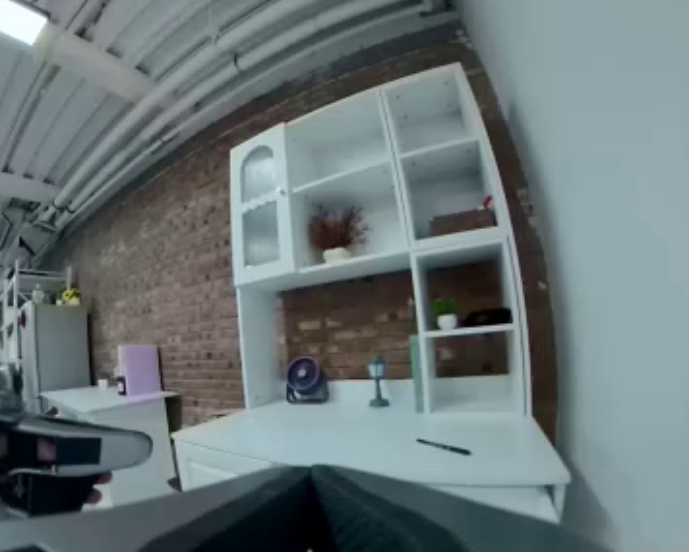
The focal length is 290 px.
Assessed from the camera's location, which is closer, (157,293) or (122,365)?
(122,365)

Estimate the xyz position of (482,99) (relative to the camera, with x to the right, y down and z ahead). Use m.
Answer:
(0.635, -0.813, 1.222)

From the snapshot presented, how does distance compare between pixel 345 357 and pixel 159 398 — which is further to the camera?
pixel 159 398

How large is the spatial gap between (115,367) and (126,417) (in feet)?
3.238

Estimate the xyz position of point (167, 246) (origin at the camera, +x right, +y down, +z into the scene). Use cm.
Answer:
(-122.0, -23.2, 183.1)

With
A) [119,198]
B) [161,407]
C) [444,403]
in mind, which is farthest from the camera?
[119,198]

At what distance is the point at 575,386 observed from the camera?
0.773 meters

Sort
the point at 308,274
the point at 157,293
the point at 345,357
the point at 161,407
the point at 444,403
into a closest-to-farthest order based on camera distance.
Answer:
the point at 444,403, the point at 308,274, the point at 345,357, the point at 161,407, the point at 157,293

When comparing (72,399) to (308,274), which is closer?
(308,274)

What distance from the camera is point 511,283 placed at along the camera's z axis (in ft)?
2.553

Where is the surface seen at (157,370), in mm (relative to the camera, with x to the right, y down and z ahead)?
(-1265, 618, 1673)

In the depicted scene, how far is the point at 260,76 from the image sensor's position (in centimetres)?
151.1

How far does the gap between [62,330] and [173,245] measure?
4.788 feet

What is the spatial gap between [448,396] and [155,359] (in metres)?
1.804

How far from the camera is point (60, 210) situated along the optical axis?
88.73 inches

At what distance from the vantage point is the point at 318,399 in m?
1.118

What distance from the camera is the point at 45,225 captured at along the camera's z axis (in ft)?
7.644

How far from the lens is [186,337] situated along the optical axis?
164.6 centimetres

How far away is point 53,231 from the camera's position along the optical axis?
2.538m

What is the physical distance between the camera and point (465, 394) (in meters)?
0.972

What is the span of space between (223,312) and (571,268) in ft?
5.233

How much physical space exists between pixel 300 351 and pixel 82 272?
2742 mm

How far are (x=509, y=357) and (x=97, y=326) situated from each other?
3.079 metres
